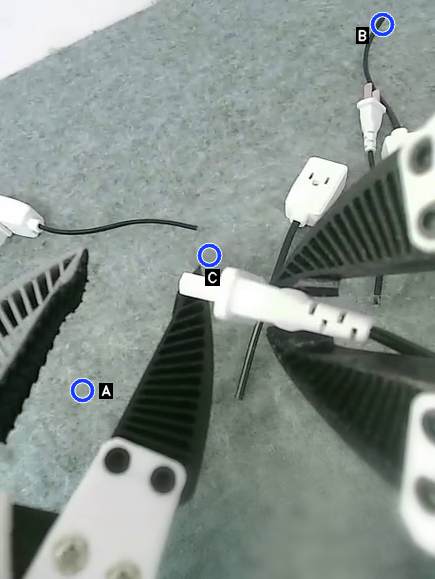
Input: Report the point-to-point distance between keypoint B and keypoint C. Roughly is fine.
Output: 11 inches
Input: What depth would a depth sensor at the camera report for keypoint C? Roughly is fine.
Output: 12 inches
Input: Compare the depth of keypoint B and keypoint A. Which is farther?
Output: keypoint B
